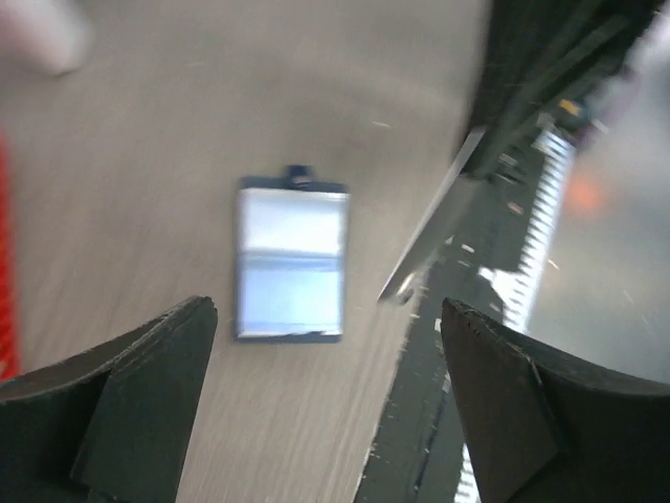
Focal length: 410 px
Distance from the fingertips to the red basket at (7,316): 12.7 inches.
